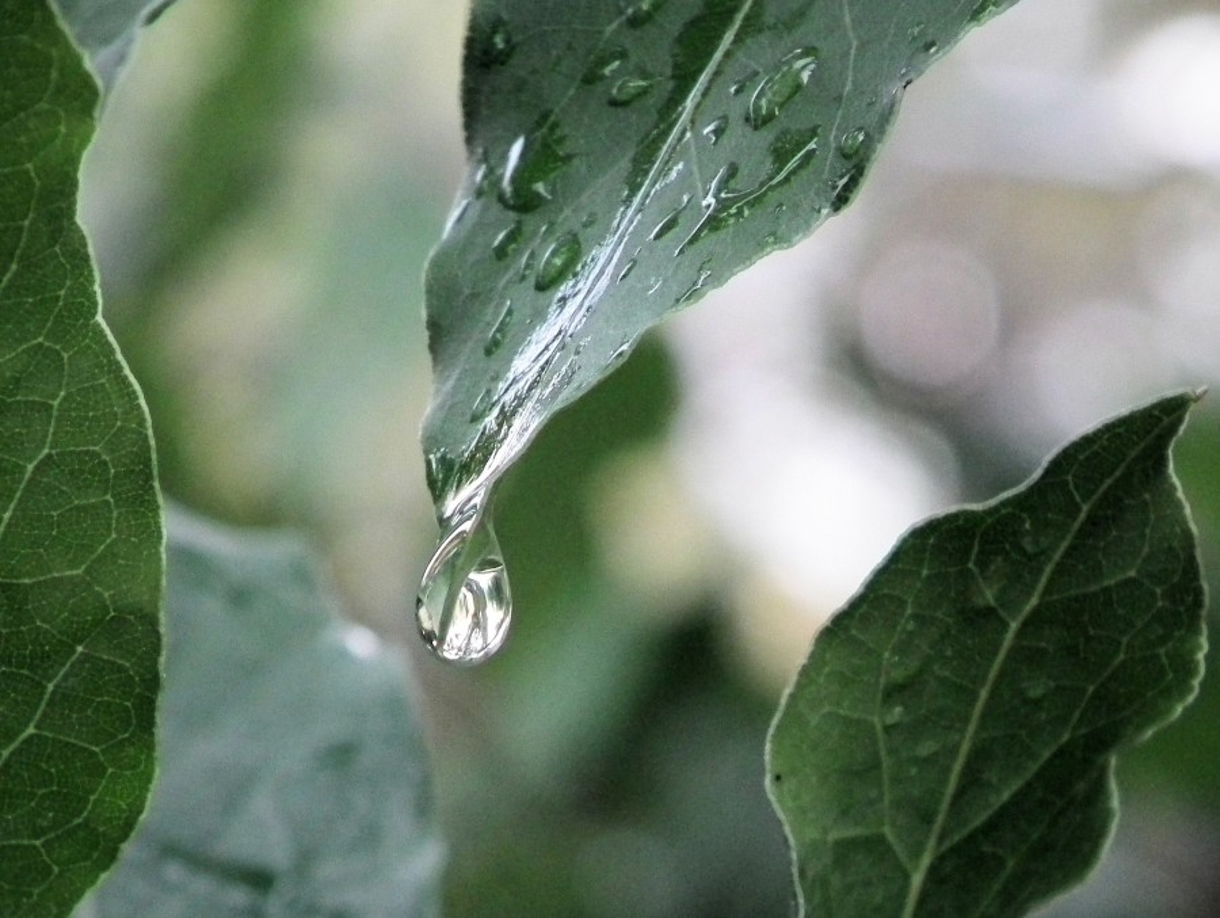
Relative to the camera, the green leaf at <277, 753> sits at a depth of 15.0 centimetres.
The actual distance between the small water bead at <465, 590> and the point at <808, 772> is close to 1.8 centimetres.
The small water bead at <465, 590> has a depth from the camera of 11.0 centimetres.
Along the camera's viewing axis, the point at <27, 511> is 10.0 centimetres out.
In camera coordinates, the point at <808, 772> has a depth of 10.9 centimetres.
